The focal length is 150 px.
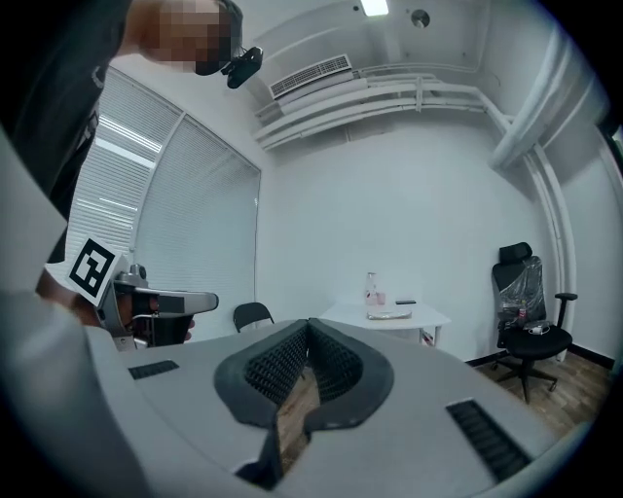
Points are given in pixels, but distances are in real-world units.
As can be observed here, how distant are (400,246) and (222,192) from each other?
177.7 centimetres

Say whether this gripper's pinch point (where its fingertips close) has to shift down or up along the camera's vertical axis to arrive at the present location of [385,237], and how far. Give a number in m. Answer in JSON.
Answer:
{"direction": "up", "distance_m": 0.130}

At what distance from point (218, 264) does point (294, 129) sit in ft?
5.782

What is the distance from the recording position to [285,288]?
5.395ft

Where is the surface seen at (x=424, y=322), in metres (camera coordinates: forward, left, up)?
(0.621, -0.628, -0.416)

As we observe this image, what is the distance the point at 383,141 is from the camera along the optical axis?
1.447 meters

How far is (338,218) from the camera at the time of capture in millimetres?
1532

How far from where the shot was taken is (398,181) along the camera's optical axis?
4.340 feet

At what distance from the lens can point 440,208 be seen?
1.118 metres

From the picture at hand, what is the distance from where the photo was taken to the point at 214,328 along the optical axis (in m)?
1.043

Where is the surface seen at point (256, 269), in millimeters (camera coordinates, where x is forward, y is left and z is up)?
(1536, 572, -263)

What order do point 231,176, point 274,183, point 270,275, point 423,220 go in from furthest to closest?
point 274,183 → point 270,275 → point 231,176 → point 423,220

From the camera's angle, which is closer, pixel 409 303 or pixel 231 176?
pixel 409 303

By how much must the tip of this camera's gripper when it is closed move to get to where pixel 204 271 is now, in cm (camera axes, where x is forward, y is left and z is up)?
(95.0, 85.3, -16.3)

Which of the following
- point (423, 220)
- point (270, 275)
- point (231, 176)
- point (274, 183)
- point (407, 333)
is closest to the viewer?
point (407, 333)

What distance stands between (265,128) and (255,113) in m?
0.522

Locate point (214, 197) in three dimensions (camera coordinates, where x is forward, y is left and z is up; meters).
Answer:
(1.191, 0.875, 0.445)

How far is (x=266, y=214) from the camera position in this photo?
1.762m

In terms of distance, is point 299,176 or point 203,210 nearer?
point 203,210

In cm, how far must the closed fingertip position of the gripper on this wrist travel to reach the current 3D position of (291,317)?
164.7

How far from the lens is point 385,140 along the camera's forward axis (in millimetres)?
1434

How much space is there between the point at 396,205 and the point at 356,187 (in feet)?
1.533

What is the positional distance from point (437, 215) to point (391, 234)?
503mm

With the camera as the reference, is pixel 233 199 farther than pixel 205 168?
Yes

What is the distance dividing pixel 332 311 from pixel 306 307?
47.6 cm

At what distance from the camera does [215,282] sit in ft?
3.702

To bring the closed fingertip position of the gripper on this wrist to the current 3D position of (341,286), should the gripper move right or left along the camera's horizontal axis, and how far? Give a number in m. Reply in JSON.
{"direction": "right", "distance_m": 0.324}
